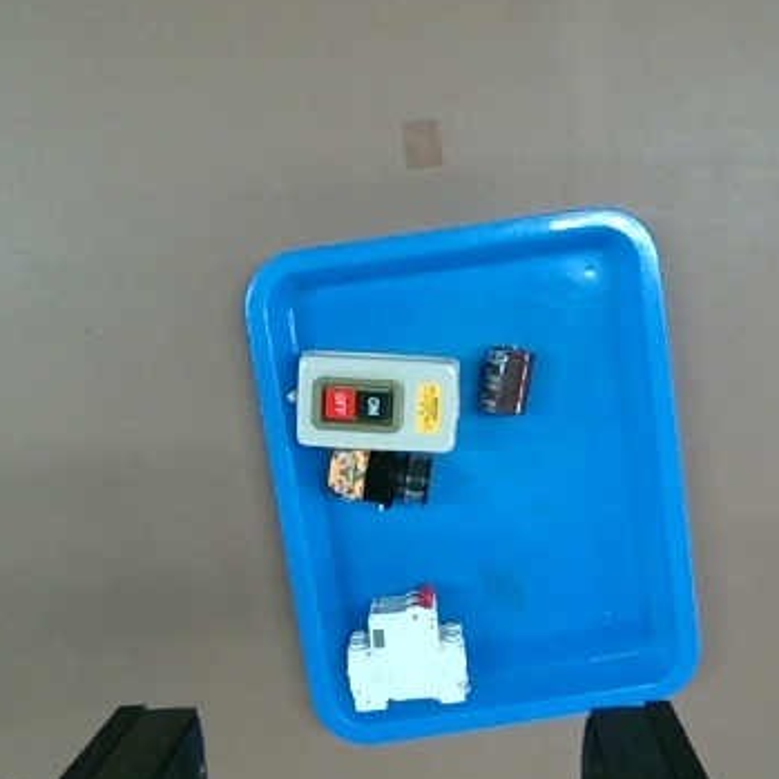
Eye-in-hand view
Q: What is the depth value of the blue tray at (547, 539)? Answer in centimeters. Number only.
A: 59.4
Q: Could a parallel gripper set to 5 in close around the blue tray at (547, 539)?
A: nope
